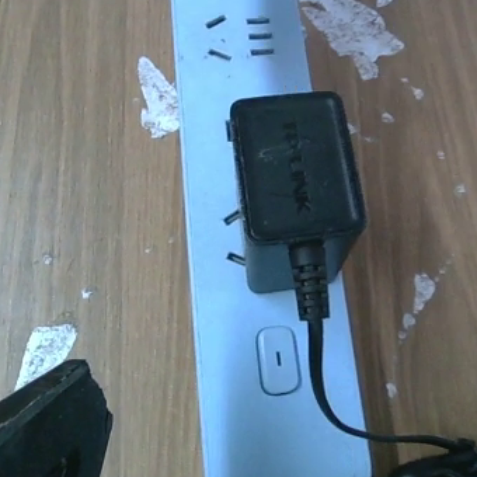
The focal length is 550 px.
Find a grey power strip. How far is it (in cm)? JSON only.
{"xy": [275, 458], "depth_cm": 14.1}
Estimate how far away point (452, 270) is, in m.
0.195
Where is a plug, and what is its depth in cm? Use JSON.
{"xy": [295, 156], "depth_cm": 11.9}
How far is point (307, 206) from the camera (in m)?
0.115
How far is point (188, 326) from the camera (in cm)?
17.7
